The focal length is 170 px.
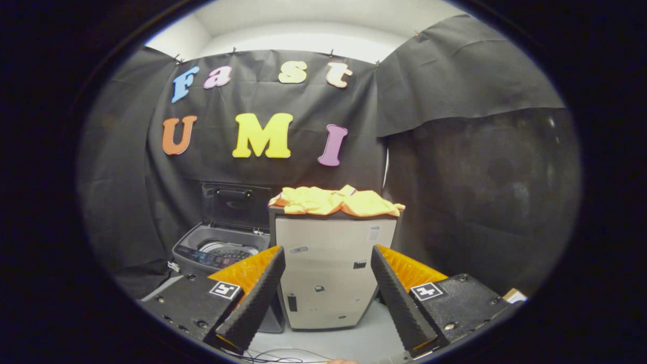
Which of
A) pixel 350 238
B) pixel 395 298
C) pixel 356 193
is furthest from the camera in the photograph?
pixel 356 193

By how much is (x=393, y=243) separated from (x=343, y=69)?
1.284m

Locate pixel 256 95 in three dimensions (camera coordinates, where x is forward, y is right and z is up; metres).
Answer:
(0.916, -0.445, 0.643)

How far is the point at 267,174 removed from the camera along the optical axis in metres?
0.994

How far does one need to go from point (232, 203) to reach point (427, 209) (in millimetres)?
902

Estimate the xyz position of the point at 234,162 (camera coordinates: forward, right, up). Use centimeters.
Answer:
(95.1, -55.8, 13.8)

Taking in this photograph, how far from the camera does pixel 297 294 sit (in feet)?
1.640

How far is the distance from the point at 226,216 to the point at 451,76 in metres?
1.205

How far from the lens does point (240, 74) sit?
865 mm

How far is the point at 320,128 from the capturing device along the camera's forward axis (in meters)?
1.012

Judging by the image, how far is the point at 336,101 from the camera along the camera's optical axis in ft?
3.338

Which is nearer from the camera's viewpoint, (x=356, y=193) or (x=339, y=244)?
(x=339, y=244)

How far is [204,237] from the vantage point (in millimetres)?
609

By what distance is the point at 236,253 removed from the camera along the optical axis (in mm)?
599

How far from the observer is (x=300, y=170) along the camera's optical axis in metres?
1.026

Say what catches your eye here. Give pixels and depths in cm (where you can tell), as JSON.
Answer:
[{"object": "light floor", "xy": [328, 343]}, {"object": "black cloth wall", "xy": [121, 201]}, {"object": "pale cabinet", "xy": [333, 269], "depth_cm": 48.4}, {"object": "washing machine", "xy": [221, 251], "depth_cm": 59.6}]

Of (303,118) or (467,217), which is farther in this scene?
(303,118)

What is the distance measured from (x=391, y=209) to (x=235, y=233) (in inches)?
25.32
